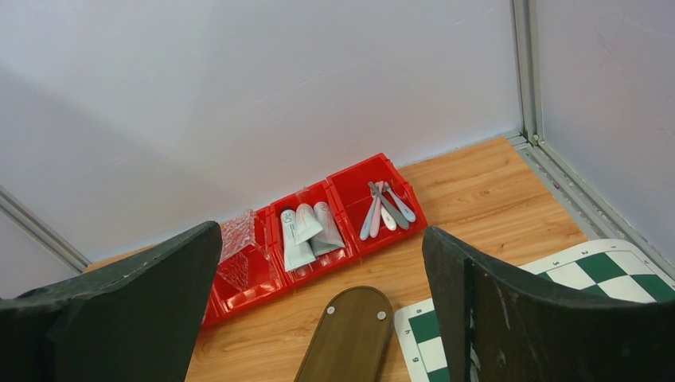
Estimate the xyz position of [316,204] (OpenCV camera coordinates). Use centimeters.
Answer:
(-3.3, 2.9, 64.6)

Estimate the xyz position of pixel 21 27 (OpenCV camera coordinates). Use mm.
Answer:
(-572, -297, 622)

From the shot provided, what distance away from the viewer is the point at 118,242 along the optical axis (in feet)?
3.017

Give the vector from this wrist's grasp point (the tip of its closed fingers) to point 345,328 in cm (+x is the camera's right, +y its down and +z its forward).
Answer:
(2.0, 16.5, 30.0)

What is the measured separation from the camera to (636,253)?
1.369 feet

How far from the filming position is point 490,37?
0.616m

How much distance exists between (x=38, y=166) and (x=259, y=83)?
576mm

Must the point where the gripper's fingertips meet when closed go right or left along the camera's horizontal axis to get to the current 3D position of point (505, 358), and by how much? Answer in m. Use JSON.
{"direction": "right", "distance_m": 0.044}

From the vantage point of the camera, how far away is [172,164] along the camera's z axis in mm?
778

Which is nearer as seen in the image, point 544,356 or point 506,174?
point 544,356

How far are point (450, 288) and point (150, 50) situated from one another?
716 millimetres

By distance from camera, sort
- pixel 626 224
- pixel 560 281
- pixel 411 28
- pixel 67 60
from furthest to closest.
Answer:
pixel 67 60 → pixel 411 28 → pixel 626 224 → pixel 560 281

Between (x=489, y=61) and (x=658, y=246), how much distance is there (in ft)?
1.294

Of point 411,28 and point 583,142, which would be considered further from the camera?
point 411,28

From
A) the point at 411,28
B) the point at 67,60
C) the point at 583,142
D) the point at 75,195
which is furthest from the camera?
the point at 75,195

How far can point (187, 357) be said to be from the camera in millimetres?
116

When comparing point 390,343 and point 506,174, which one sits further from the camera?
point 506,174

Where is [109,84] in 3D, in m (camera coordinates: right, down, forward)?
(-0.449, -0.209, 0.676)

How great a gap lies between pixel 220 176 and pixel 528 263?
25.10 inches

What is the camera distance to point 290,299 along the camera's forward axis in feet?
1.842

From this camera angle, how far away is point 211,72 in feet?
2.166

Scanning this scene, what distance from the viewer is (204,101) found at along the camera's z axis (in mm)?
694

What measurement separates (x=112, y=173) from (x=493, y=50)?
86.2 cm

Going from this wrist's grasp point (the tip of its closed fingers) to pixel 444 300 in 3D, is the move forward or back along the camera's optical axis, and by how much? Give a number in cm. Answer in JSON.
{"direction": "back", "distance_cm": 3.2}

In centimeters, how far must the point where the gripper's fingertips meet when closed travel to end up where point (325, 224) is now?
41.4

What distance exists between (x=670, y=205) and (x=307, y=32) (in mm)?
582

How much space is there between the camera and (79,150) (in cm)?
76.3
